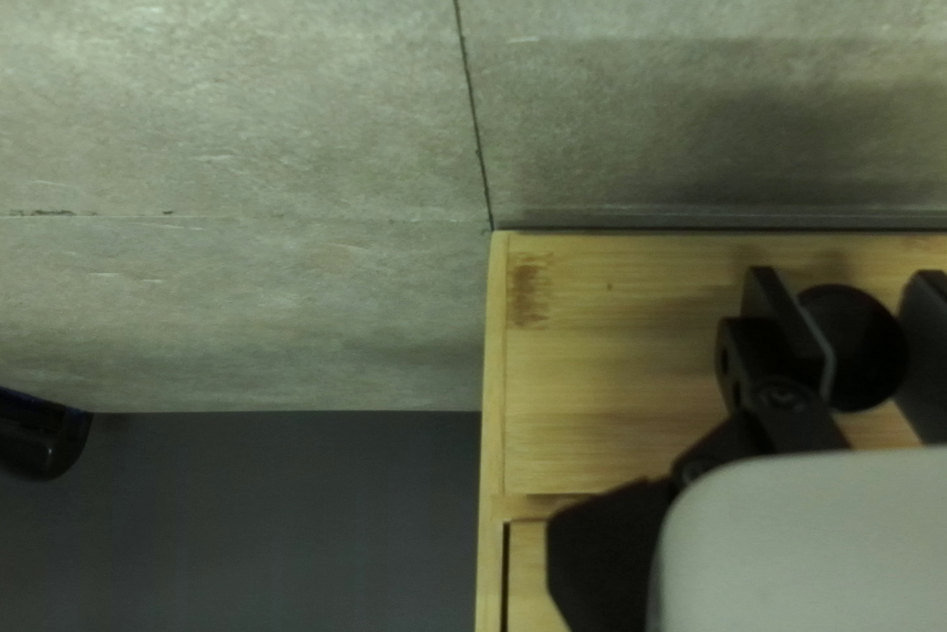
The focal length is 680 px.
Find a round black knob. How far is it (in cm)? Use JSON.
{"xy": [854, 347], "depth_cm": 15.4}
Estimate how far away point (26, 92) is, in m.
0.15
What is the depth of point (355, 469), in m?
0.50
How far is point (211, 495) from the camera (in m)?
0.49
